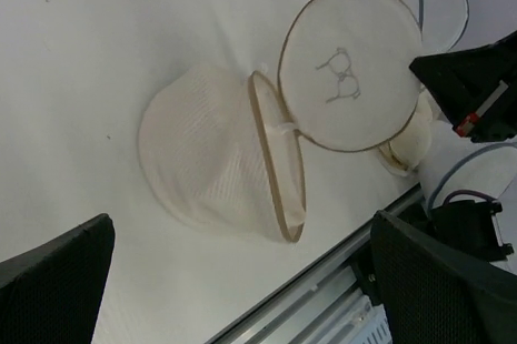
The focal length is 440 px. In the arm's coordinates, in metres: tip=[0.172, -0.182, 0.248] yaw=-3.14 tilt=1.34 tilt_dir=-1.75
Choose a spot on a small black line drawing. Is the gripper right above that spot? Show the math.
Small black line drawing: pixel (339, 63)
Going straight down, the gripper lands at: (49, 289)
Gap right in the image ≈ 0.175 m
Gap up in the image ≈ 0.194 m
Image right, in the arm's axes = (cos(yaw), sin(yaw)) = (cos(-3.14), sin(-3.14)) = (-1.000, -0.002)
Image up, in the arm's axes = (-sin(yaw), cos(yaw)) = (0.002, -1.000)
Move = gap right * image right + gap up * image up = 0.175 * (-1.000, -0.002) + 0.194 * (0.002, -1.000) = (-0.175, -0.194) m
New position = tip + move = (0.172, -0.182) + (-0.175, -0.194) = (-0.003, -0.376) m
Length of the move = sqrt((-0.175)^2 + (-0.194)^2) = 0.261 m
Lined up (within 0.02 m)? 0.261 >= 0.02, so no
